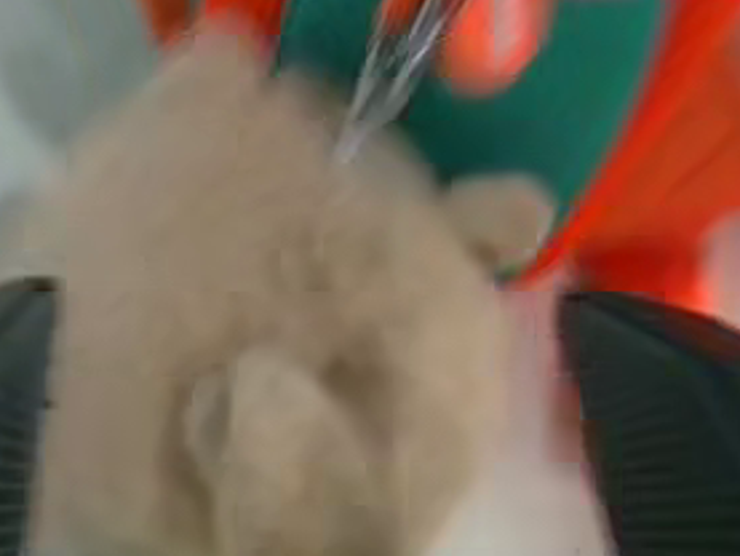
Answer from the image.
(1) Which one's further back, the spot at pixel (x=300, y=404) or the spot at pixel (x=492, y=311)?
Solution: the spot at pixel (x=492, y=311)
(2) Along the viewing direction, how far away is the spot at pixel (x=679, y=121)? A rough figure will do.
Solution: 15 centimetres
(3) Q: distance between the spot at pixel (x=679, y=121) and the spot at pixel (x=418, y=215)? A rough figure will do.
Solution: 5 centimetres
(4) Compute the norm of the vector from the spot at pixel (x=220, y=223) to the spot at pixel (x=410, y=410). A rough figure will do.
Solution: 3 centimetres
